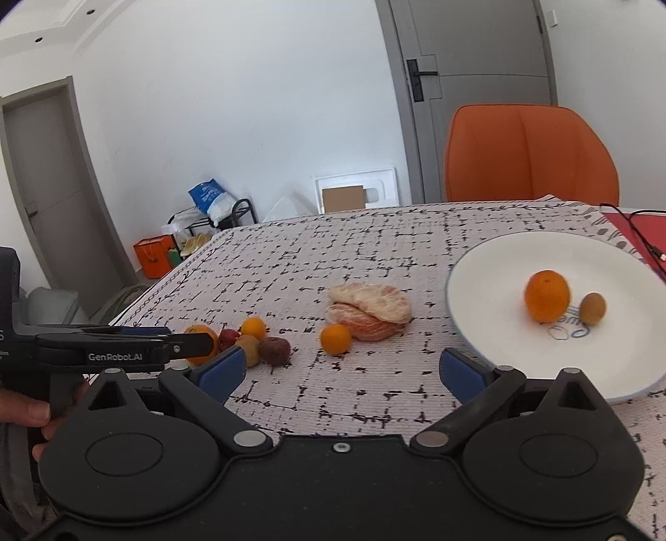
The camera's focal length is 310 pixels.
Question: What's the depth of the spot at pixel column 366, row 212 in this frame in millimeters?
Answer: 512 millimetres

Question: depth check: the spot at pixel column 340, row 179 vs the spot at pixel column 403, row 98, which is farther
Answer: the spot at pixel column 340, row 179

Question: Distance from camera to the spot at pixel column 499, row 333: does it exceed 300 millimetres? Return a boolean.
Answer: false

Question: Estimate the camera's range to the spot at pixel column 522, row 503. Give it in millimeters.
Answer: 34 millimetres

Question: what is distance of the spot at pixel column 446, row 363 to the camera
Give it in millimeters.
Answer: 117 millimetres

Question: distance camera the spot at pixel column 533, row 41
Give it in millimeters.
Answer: 1027 millimetres

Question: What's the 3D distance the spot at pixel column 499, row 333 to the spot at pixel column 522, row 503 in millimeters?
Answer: 200 millimetres

